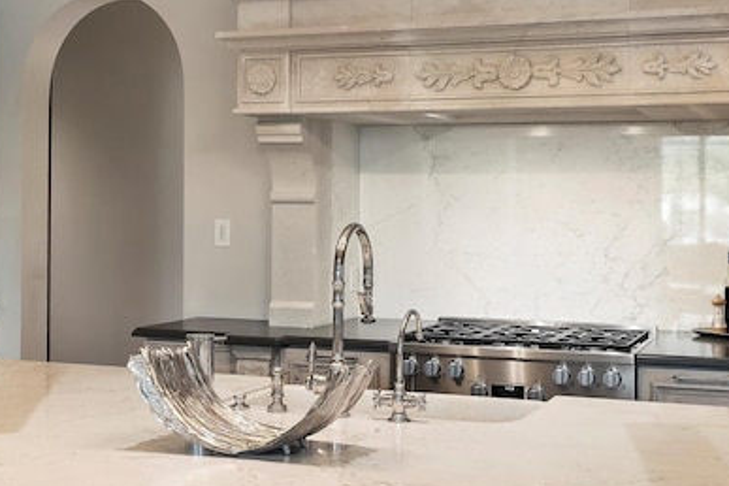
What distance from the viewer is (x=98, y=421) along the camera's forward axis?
231cm

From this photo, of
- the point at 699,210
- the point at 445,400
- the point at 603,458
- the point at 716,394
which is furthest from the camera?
the point at 699,210

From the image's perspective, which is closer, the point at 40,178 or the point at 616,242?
the point at 616,242

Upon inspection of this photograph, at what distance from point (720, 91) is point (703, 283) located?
0.89 metres

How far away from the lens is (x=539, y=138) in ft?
14.7

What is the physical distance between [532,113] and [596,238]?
60 centimetres

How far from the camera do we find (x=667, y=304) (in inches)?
170

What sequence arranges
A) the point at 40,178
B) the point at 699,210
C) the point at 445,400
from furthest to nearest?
the point at 40,178 → the point at 699,210 → the point at 445,400

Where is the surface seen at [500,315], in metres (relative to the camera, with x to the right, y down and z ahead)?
(0.53, 0.28, 4.54)

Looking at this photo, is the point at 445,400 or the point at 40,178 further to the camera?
the point at 40,178

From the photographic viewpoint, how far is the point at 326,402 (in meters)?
2.01

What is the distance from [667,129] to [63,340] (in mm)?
3717

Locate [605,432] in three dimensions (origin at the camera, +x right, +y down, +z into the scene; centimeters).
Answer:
(46, 36, 222)

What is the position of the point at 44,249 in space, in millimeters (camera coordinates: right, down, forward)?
(-1478, 30, 5322)

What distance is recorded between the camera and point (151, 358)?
2132mm

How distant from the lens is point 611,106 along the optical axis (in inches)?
150

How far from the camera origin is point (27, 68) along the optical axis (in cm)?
511

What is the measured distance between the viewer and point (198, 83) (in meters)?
4.82

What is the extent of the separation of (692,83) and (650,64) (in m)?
0.14

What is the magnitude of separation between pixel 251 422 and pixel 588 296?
246cm

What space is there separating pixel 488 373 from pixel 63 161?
3546 mm

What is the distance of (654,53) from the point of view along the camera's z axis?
3.73 meters

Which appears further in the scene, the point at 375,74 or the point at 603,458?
the point at 375,74
